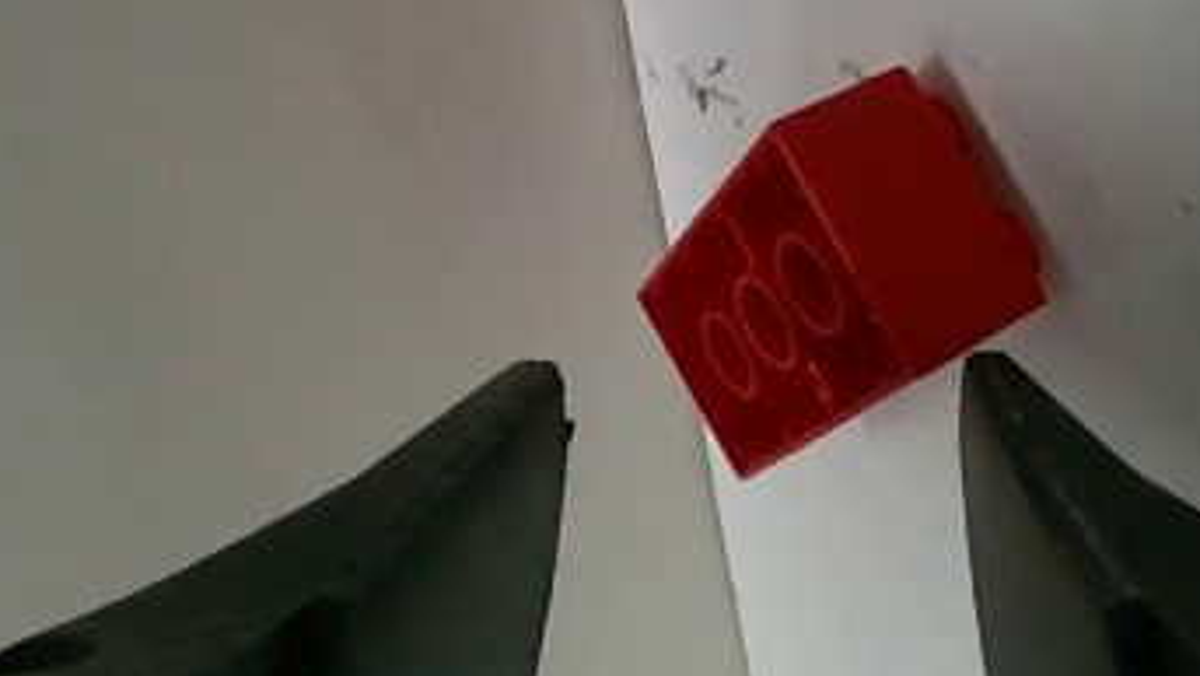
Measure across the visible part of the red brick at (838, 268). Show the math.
Real span ≈ 3.2 cm
Edge pixels: (760, 133), (908, 387)
Span in pixels = √((908 − 760)² + (387 − 133)²) = 294 px
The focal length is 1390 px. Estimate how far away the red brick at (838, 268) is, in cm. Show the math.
Distance from the camera = focal length × real span / span in pixels = 1390 × 3.2 / 294 = 15.1 cm
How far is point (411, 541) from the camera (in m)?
0.092
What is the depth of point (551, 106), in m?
0.223
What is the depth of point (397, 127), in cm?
20.9
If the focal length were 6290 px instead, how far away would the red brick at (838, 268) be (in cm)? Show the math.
Distance from the camera = focal length × real span / span in pixels = 6290 × 3.2 / 294 = 68.5 cm
